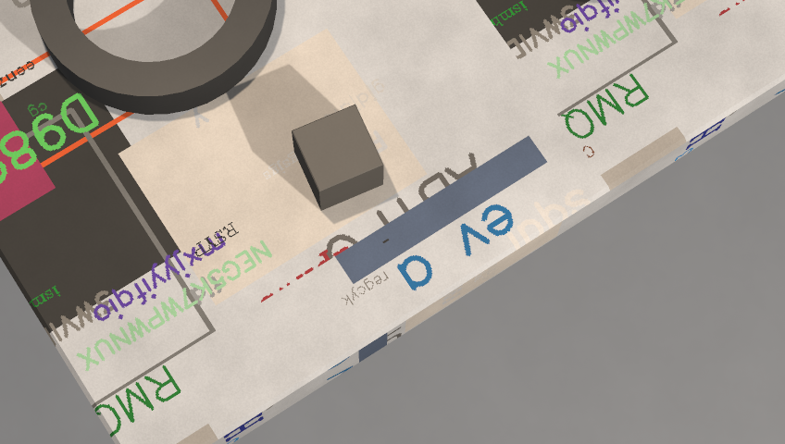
Q1. What's the distance to the surface at (x=579, y=291) from the camera position? I need it in m.
A1. Around 1.703 meters.

Q2. How far into the scene is the cube seen at (x=338, y=157), counting from the camera? I need it in m.
A2. Around 0.783 meters.

Q3. Is the surface at (x=675, y=410) more distant from the camera than 3 meters? Answer yes or no.
A3. No.

Q4. please estimate depth for the surface at (x=151, y=72)
I need it in m.
A4. Around 0.799 meters.

Q5. State how much farther from the camera the surface at (x=667, y=271) is than the surface at (x=150, y=96). I need it in m.
A5. Around 0.912 meters.

